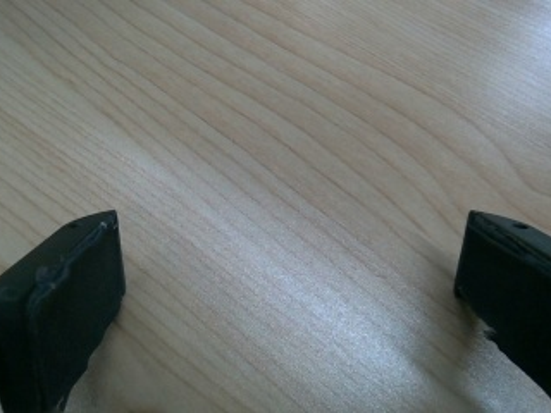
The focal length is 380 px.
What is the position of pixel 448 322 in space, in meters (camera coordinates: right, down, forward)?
(0.045, 0.030, 0.099)

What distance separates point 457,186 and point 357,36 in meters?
0.071

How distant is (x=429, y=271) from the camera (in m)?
0.105

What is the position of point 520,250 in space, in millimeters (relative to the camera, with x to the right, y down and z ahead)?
(45, 8, 70)

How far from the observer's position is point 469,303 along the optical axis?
0.101 metres

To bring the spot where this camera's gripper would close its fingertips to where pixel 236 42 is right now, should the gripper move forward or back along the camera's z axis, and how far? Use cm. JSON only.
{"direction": "forward", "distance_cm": 3.1}

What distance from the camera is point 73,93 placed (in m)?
0.129

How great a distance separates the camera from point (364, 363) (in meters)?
0.093

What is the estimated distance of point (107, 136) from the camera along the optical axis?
0.121m

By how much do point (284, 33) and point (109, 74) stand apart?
6.9 centimetres

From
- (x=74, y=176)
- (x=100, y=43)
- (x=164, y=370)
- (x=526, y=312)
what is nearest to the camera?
(x=526, y=312)

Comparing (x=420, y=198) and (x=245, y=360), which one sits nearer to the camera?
(x=245, y=360)

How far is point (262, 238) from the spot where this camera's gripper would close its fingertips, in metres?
0.009

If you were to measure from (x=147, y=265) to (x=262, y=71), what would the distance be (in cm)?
8.1

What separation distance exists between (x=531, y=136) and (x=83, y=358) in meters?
0.144

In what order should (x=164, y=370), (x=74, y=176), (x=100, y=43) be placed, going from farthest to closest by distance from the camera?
(x=100, y=43) > (x=74, y=176) > (x=164, y=370)

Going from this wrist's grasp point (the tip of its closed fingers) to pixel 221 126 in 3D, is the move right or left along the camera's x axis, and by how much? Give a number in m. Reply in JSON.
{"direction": "left", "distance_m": 0.021}

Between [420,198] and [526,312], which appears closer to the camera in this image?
[526,312]

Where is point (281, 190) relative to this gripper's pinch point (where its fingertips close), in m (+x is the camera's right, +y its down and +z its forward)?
(-0.001, -0.011, 0.002)

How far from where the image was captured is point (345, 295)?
101 millimetres

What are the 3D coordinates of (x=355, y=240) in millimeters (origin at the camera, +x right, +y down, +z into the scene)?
(23, 10, 108)

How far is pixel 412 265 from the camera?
106 millimetres

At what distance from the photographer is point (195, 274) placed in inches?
4.00

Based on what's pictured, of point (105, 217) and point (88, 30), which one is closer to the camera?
point (105, 217)

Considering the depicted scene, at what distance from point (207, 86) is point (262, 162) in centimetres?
3.8

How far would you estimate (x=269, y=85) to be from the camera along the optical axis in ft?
0.440

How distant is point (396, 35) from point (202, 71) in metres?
0.077
